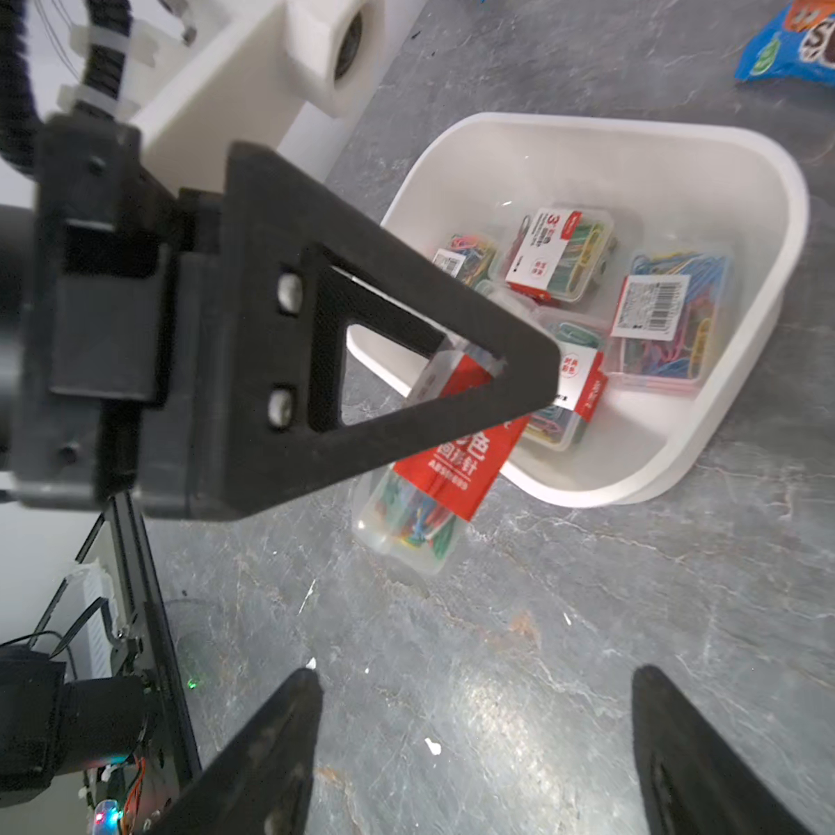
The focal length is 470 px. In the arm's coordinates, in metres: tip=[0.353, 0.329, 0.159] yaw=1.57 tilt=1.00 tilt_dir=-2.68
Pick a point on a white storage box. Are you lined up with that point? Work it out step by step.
White storage box: pixel (687, 184)
Going straight down, the gripper lands at: (669, 651)
Offset right in the picture ≈ 0.047 m
Offset up in the picture ≈ 0.188 m
Picture right, in the arm's axes = (cos(yaw), sin(yaw)) = (cos(1.57), sin(1.57)) = (0.001, 1.000)
Picture up, in the arm's axes = (-sin(yaw), cos(yaw)) = (-1.000, 0.001)
Move = offset right * picture right + offset up * picture up = 0.047 * (0.001, 1.000) + 0.188 * (-1.000, 0.001) = (-0.188, 0.047) m
Goal = tip + move = (0.353, 0.329) + (-0.188, 0.047) = (0.165, 0.376) m
Distance to move = sqrt((-0.188)^2 + 0.047^2) = 0.194 m
Lined up (within 0.02 m)? 0.194 >= 0.02, so no
